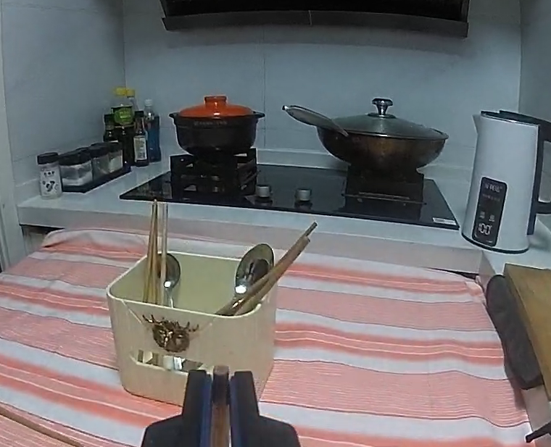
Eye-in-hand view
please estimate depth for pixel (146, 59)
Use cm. 137.7 centimeters
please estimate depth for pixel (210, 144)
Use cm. 108.3 centimeters
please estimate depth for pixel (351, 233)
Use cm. 80.9 centimeters
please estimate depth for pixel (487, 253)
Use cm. 73.8 centimeters
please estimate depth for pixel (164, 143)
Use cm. 145.3 centimeters
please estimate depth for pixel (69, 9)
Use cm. 106.2 centimeters
